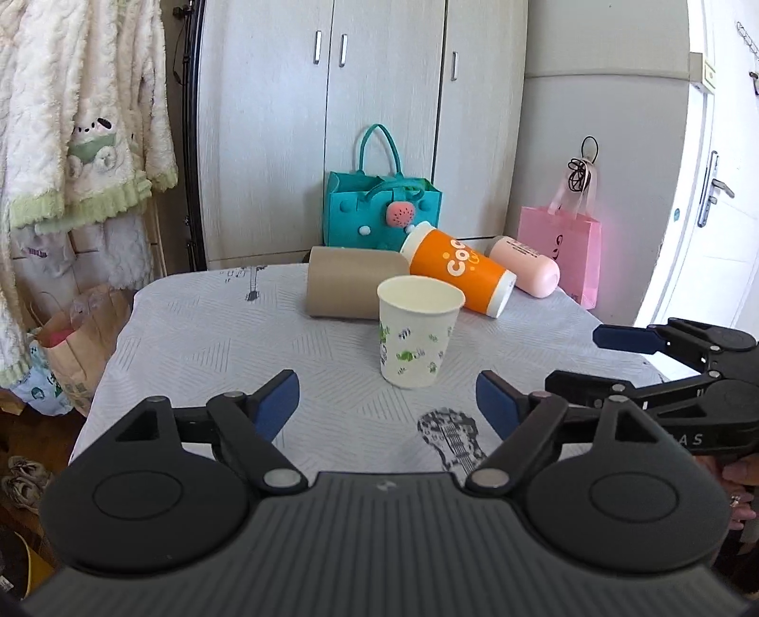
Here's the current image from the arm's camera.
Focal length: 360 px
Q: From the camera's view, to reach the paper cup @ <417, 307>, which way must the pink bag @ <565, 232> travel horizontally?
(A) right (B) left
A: B
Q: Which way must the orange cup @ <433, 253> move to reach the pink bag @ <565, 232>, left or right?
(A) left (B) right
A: B
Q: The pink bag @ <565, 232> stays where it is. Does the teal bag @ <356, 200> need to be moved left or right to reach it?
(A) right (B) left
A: A
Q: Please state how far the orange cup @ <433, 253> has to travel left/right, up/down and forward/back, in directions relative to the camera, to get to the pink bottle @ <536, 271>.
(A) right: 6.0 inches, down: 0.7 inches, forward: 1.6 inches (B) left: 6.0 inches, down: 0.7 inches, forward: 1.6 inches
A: A
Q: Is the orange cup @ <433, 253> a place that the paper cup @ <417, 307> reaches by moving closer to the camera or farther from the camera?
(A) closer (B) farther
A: B
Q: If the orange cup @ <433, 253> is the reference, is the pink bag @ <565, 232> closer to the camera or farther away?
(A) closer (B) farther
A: B
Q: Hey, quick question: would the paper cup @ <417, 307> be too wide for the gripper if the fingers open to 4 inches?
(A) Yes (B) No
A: B
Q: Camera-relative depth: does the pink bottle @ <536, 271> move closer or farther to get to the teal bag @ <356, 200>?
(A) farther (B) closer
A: A
